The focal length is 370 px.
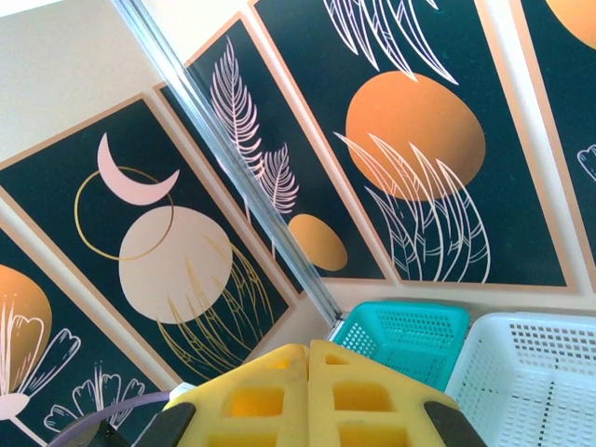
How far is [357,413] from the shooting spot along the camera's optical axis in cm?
6.0

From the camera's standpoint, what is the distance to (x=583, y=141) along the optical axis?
1.461 ft

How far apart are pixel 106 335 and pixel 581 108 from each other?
0.822m

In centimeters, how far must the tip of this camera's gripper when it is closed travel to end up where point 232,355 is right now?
82.9

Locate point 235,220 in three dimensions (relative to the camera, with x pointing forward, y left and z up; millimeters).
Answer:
(891, 151, 17)

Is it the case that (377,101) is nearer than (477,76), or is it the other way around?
(477,76)

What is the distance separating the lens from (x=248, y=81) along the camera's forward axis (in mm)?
714

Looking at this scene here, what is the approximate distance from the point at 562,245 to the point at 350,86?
403mm

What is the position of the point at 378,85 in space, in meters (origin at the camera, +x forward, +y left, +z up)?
(0.559, -0.123, 0.217)

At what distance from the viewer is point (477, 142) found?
52.4 cm

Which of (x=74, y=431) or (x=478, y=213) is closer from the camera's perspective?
(x=74, y=431)

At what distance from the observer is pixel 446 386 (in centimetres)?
55.9

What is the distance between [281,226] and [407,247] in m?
0.337

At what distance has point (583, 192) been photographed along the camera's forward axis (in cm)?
48.2

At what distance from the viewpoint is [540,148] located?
0.479m

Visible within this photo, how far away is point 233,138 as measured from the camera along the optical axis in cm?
85.3

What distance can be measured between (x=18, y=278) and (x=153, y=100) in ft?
1.400

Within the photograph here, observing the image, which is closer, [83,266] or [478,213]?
[478,213]

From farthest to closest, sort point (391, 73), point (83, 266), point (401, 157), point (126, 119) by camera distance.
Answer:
point (126, 119), point (83, 266), point (401, 157), point (391, 73)

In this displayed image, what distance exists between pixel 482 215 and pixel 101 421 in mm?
574

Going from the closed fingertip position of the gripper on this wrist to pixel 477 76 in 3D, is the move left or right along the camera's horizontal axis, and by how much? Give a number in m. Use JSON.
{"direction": "right", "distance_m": 0.230}

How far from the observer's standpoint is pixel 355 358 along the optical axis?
0.261ft

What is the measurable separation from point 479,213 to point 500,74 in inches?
8.84

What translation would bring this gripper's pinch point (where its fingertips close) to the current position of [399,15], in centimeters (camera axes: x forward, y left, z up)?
(38.7, -13.1, 31.3)

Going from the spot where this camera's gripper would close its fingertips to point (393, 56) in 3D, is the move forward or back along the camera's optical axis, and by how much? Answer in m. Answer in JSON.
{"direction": "forward", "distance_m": 0.425}

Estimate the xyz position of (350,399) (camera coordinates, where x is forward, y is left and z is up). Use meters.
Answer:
(0.071, -0.010, -0.033)

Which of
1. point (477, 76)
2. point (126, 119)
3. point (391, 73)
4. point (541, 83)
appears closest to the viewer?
point (541, 83)
